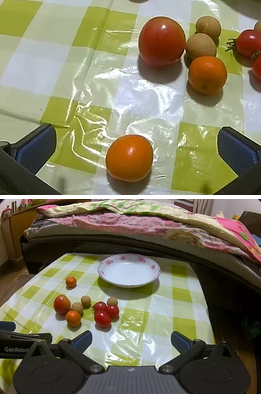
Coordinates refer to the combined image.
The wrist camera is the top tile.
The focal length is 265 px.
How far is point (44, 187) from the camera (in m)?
0.069
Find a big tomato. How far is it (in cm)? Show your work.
Location: (161, 40)
Edges: (158, 16), (164, 65)
Size in pixels = √((164 − 158)² + (65 − 16)²) = 49 px
Actual size ≈ 4.1 cm
Distance = focal length × actual size ÷ size in pixels = 265 × 4.1 ÷ 49 = 22.2 cm
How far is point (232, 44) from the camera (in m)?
0.250
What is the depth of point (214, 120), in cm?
20.9
